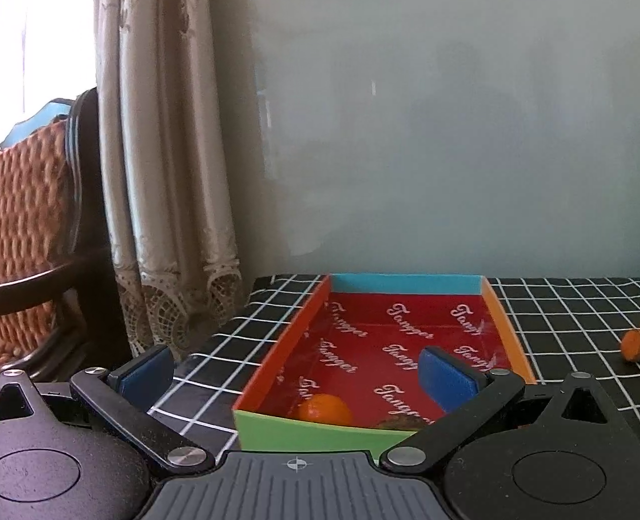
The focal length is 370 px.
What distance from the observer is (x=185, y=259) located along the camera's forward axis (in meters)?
0.580

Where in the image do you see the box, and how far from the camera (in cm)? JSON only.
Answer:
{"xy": [403, 313], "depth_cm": 37.7}

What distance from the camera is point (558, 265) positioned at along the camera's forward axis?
1.587 feet

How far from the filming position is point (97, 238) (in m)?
0.583

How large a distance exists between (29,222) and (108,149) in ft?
0.964

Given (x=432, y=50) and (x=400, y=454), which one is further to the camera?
(x=432, y=50)

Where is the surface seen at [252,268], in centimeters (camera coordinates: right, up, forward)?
(-11.7, -1.4, 64.2)

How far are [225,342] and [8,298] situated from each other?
0.329 m

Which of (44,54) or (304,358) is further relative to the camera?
(44,54)

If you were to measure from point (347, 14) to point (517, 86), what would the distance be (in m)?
0.278

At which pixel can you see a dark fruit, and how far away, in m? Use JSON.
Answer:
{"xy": [403, 422], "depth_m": 0.200}

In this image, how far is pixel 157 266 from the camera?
0.519m

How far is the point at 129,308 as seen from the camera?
0.537m

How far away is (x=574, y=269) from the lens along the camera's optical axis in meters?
0.476

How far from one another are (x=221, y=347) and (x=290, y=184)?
313 millimetres

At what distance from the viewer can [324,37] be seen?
510 mm

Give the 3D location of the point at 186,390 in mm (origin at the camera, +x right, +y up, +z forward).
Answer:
(-111, -109, 285)

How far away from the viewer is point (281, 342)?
0.251m

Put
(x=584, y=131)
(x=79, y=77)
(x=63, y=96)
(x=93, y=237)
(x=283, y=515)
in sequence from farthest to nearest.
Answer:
(x=79, y=77) → (x=63, y=96) → (x=93, y=237) → (x=584, y=131) → (x=283, y=515)
